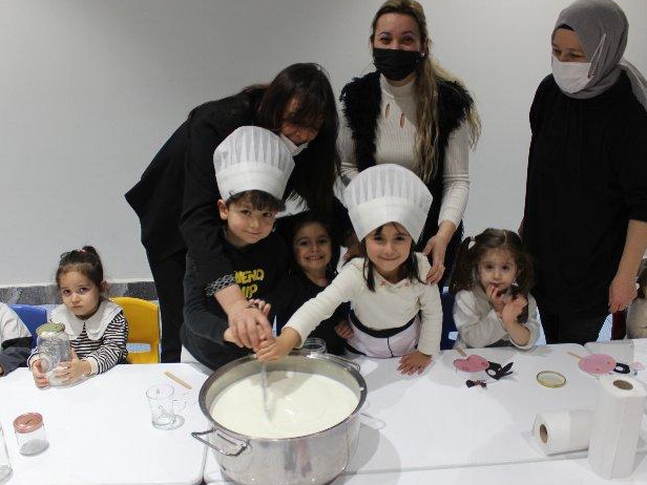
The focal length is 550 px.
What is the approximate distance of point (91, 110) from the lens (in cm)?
329

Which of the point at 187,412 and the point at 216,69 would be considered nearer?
the point at 187,412

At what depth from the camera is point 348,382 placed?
4.27 feet

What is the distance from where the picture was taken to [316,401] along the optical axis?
128 centimetres

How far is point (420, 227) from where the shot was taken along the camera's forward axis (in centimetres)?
155

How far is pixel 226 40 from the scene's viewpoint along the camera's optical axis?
126 inches

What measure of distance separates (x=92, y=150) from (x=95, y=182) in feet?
0.64

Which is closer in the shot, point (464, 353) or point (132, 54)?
point (464, 353)

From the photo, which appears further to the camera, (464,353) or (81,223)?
(81,223)

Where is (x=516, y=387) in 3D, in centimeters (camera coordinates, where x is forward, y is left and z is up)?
(149, -52, -39)

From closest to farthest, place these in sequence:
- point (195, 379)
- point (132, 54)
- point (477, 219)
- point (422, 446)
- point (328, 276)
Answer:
point (422, 446) < point (195, 379) < point (328, 276) < point (132, 54) < point (477, 219)

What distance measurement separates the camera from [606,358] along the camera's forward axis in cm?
161

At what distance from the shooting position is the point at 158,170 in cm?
187

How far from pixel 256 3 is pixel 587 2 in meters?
2.03

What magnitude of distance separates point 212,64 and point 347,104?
1.64 m

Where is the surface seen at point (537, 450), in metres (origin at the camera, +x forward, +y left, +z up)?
(1.25, -0.48, -0.47)

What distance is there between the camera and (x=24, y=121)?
3276 millimetres

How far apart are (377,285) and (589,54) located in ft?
3.06

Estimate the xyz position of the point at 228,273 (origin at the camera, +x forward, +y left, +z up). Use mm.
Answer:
(1462, 251, -82)

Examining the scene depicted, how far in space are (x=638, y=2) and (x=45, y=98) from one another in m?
3.60

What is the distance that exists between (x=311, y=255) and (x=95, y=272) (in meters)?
0.76

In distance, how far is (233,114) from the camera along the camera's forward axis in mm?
1555

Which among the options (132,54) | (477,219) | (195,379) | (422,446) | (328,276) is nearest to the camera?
(422,446)
